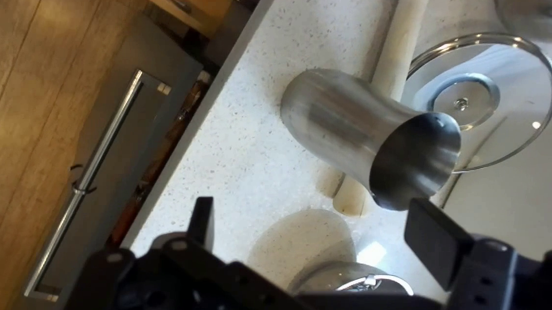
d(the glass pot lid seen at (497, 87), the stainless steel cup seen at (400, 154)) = 229 millimeters
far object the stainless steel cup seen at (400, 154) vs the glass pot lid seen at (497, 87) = the glass pot lid
